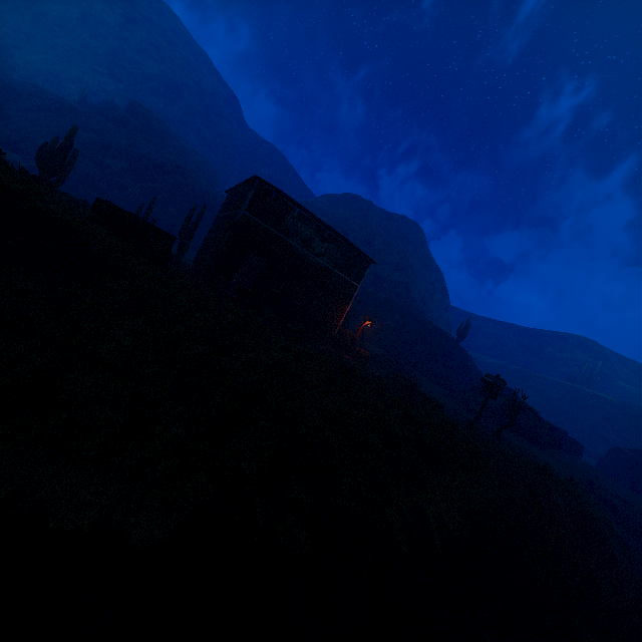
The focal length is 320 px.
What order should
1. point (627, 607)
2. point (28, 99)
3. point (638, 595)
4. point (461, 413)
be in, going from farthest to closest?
point (28, 99) → point (461, 413) → point (638, 595) → point (627, 607)

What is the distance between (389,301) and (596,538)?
30.4m

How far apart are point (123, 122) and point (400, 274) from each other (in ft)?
156

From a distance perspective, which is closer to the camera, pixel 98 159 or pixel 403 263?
pixel 98 159

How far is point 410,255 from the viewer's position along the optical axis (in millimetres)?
59219

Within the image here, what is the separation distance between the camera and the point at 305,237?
2127 centimetres

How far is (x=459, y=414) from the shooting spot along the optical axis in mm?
23391

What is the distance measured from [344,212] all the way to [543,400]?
5041 centimetres

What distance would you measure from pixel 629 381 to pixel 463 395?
72.6 meters

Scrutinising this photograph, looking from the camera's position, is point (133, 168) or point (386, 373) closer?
point (386, 373)

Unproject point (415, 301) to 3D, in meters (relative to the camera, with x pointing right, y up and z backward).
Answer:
(14.87, 3.07, -50.34)

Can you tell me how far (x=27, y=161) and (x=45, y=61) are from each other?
46657 millimetres

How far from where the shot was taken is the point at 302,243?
2127cm

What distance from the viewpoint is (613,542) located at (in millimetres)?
14398

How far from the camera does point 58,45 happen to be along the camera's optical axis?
64938 mm

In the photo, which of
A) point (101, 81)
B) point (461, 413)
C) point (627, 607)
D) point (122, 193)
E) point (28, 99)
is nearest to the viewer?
point (627, 607)

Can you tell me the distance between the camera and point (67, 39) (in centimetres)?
6694

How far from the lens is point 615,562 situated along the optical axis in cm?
1324

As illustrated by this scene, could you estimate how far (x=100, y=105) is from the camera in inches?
2100

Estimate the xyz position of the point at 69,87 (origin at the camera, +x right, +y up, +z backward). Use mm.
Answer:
(-48632, 45138, -62125)

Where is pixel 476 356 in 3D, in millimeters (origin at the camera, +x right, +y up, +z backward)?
(38207, -8722, -78625)

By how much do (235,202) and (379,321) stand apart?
77.3 ft
